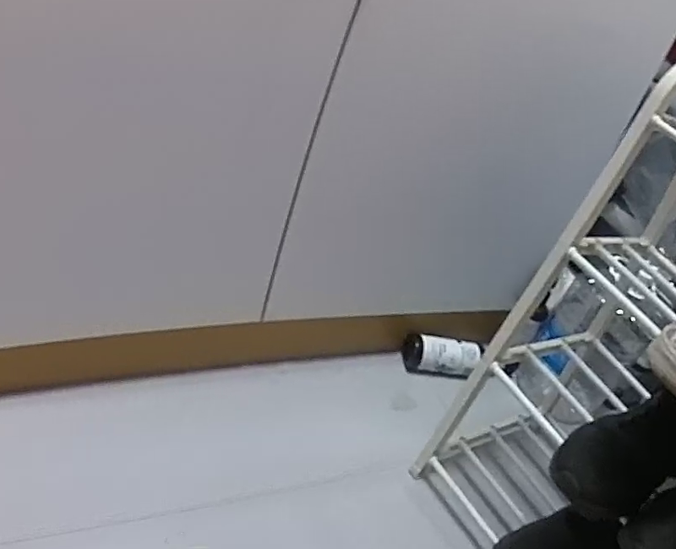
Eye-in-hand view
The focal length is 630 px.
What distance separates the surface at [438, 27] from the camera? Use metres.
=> Somewhere near 0.644 m.
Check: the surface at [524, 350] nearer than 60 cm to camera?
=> No
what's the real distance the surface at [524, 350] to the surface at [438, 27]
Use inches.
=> About 15.5 in, straight-line.
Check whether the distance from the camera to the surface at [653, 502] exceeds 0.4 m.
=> Yes
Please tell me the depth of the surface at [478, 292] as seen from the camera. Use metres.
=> About 0.968 m.
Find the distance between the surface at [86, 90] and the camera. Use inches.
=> Its depth is about 21.4 in.
